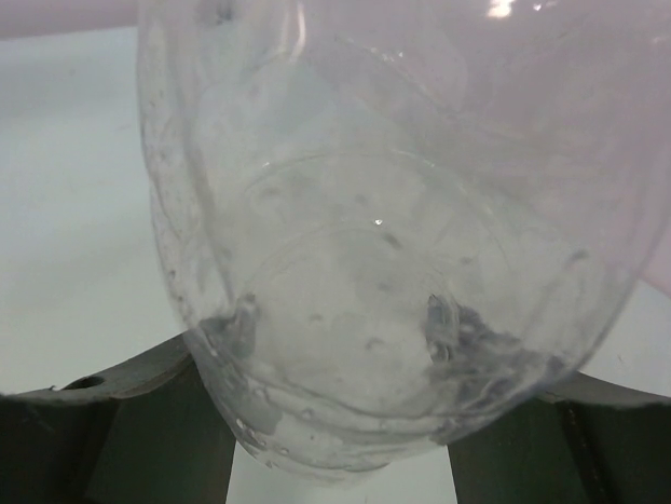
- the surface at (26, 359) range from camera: 31cm
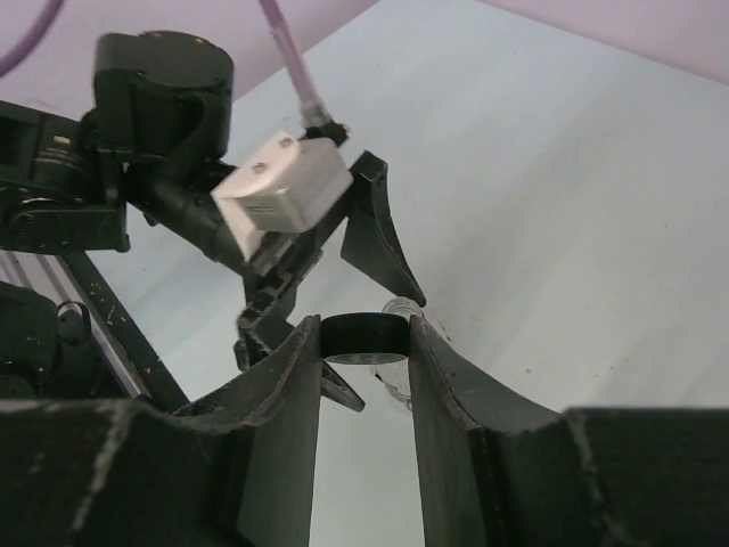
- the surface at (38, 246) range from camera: 26cm
